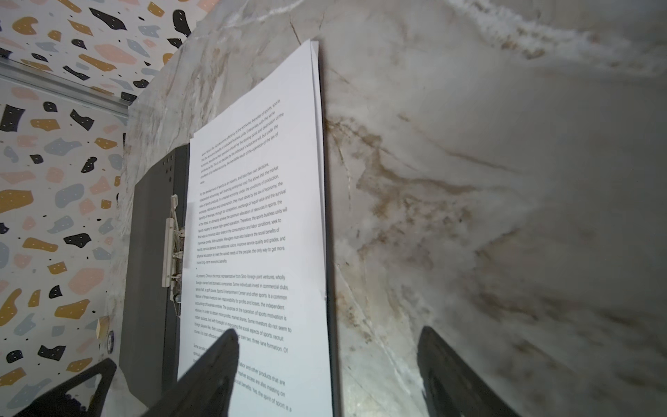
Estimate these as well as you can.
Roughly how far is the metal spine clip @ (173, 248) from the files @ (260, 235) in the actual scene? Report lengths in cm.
The distance is about 15 cm.

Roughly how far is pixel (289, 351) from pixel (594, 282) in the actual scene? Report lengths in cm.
The distance is about 15 cm.

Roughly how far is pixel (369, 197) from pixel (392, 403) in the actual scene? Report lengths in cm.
The distance is about 10 cm.

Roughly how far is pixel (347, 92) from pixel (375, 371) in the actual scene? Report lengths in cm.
The distance is about 15 cm.

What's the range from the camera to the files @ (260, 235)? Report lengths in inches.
I'd say 7 in.

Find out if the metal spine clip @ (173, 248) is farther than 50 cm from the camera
Nope.

